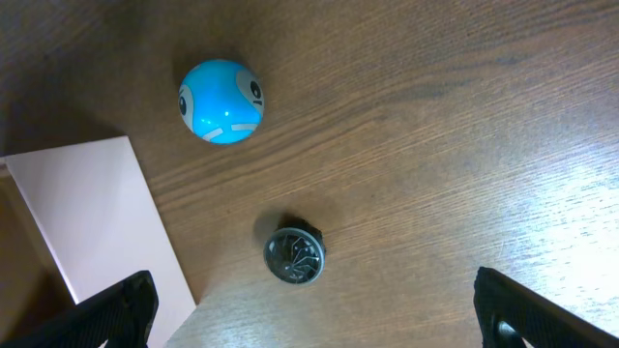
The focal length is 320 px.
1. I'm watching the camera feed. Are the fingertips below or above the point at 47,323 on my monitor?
The fingertips appear above the point at 47,323 in the camera image.
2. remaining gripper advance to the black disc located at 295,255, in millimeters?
The fingertips would draw even with the black disc located at 295,255 after a forward move of 136 mm.
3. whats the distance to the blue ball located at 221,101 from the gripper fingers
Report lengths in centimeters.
The distance from the fingertips to the blue ball located at 221,101 is 15.0 cm.
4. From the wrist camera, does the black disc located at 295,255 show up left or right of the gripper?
Relative to the gripper, the black disc located at 295,255 is on the left.
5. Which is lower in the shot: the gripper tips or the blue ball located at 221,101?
The gripper tips are lower in the shot.
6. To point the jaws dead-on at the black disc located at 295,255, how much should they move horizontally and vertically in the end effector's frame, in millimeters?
The alignment correction needed for the black disc located at 295,255 in the gripper's frame is 10 mm to the left and 99 mm down.
